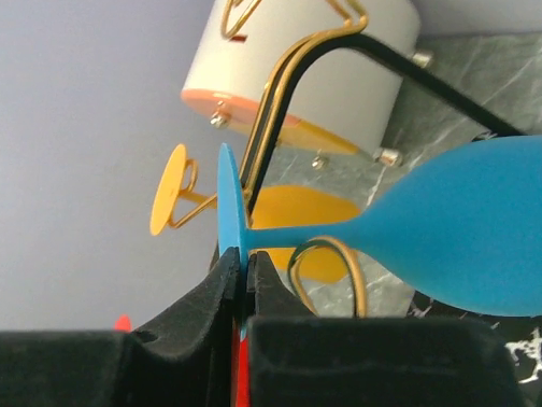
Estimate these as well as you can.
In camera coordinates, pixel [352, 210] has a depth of 385 millimeters.
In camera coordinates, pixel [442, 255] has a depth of 158 millimeters.
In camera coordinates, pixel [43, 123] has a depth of 635 millimeters.
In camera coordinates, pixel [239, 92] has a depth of 402 millimeters.
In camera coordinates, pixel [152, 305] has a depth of 795 millimeters.
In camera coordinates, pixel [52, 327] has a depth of 724 millimeters.
